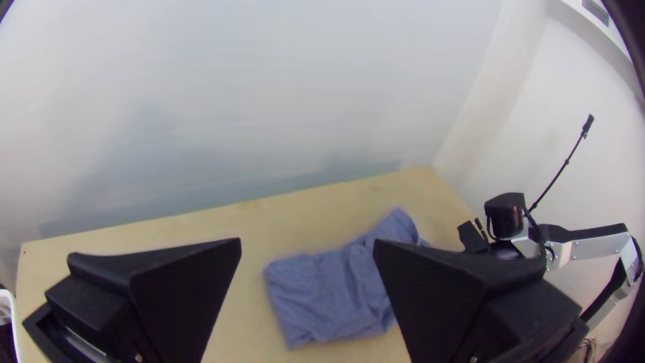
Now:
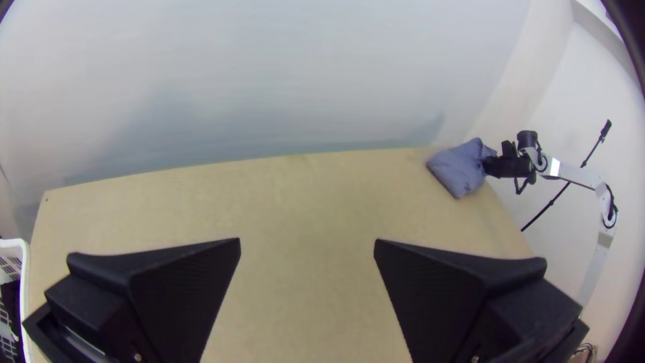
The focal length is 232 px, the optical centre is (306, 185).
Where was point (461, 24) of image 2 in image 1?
[426, 39]
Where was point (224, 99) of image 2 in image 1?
[174, 145]
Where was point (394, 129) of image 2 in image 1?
[357, 156]
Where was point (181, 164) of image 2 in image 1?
[142, 209]
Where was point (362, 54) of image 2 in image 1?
[315, 85]
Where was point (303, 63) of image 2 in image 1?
[251, 101]
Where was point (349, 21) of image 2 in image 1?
[298, 50]
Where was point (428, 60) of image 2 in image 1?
[391, 81]
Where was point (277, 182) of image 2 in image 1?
[228, 233]
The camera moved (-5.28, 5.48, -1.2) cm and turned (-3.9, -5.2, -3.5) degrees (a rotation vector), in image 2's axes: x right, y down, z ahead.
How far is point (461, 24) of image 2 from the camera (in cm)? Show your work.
Same point in image 1: (426, 39)
Lens distortion: too large to triangulate
Depth ≈ 43.7 cm
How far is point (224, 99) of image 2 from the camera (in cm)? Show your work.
Same point in image 1: (174, 145)
Lens distortion: too large to triangulate
Depth ≈ 44.4 cm
